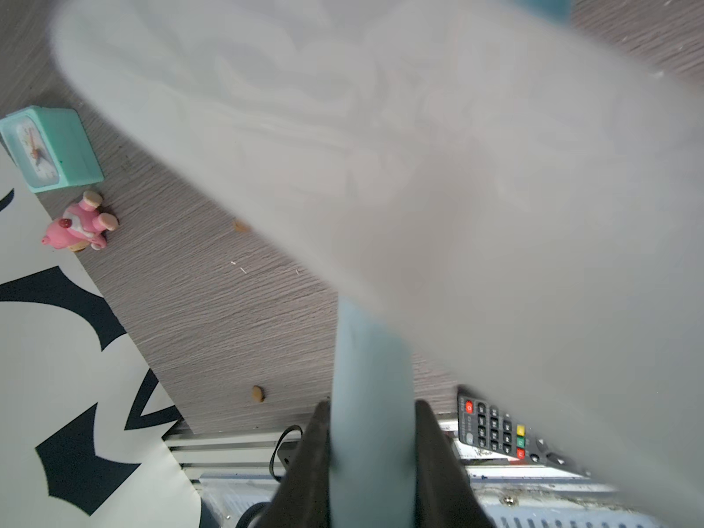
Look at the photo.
From the viewpoint of this photo, the surface at (563, 501) is 22.7 centimetres away.
The distance from the camera to the surface at (78, 155) is 26.5 centimetres.
Along the camera's viewing axis, the surface at (148, 360) is 36.7 centimetres out.
